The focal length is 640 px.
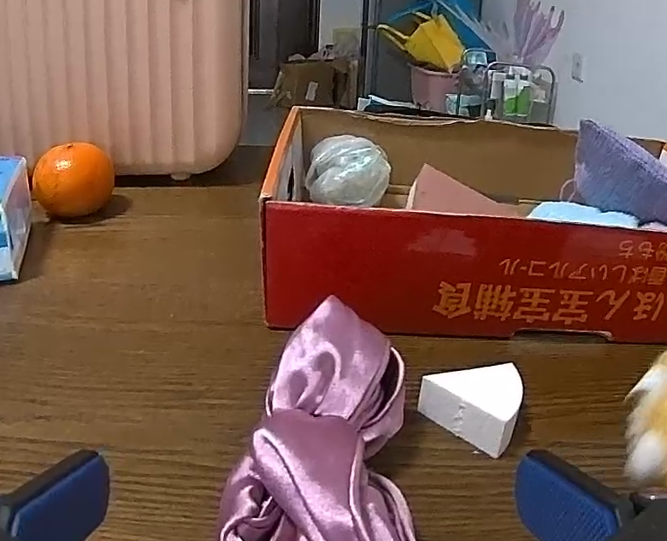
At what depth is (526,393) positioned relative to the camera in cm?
29.0

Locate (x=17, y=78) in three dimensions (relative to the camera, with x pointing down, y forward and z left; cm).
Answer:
(-16.2, 46.8, 26.0)

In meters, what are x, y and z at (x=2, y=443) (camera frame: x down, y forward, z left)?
(0.072, 0.237, 0.140)

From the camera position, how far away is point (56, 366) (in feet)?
0.952

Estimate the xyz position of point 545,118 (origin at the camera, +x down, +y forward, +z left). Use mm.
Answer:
(-526, 2073, -729)

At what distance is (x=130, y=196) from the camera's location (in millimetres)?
504

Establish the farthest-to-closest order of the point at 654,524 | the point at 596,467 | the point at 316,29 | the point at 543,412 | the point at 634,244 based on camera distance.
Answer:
the point at 316,29, the point at 634,244, the point at 543,412, the point at 596,467, the point at 654,524

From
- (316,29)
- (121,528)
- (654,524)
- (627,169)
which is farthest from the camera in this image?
(316,29)

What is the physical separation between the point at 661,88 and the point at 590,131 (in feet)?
4.025

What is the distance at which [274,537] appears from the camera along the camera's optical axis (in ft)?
0.568

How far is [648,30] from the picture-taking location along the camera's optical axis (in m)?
1.387

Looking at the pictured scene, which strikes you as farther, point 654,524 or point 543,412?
point 543,412

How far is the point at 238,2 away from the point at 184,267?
9.09 inches

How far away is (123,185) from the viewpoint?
20.70 inches

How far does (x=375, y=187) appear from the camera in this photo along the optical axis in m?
0.469

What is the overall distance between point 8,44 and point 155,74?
0.130 meters

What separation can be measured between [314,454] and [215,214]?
31.9cm

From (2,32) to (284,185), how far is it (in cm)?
29.8

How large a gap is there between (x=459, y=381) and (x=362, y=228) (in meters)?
0.086

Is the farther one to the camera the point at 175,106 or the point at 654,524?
the point at 175,106

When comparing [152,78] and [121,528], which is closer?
[121,528]

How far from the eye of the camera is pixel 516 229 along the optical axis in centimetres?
29.9

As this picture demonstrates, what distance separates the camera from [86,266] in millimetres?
387
